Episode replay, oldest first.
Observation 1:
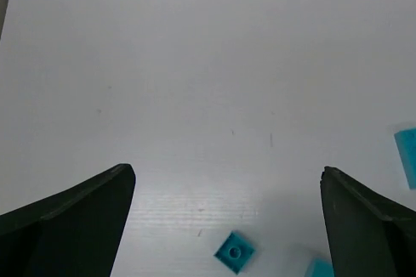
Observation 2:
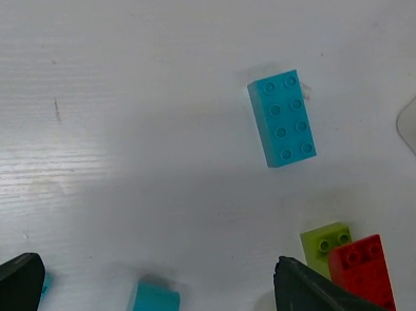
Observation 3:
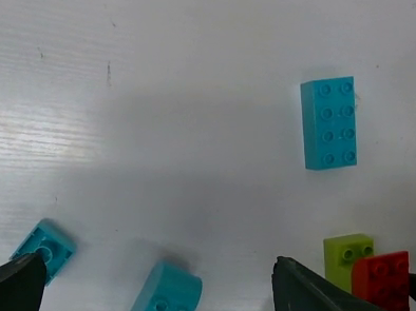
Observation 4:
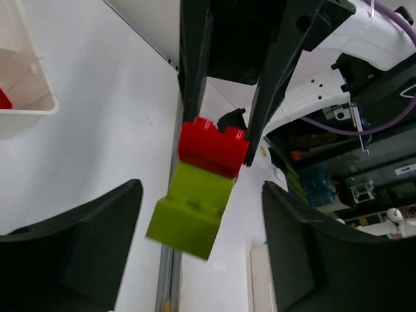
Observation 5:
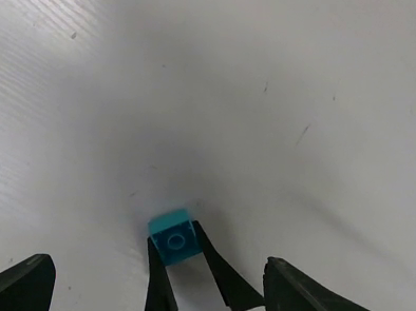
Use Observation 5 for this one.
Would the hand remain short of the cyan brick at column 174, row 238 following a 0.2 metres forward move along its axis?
no
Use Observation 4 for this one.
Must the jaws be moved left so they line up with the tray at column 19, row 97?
yes
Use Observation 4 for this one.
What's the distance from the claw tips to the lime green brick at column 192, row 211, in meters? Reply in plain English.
Distance from the fingertips to the lime green brick at column 192, row 211: 0.031 metres.
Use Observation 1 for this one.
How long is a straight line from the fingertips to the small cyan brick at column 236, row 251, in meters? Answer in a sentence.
The small cyan brick at column 236, row 251 sits 0.223 metres from the gripper's fingertips.
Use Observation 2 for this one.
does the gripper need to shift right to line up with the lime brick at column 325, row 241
yes
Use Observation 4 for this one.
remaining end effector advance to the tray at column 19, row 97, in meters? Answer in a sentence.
For the fingertips to be even with the tray at column 19, row 97, the arm must advance 0.162 metres.
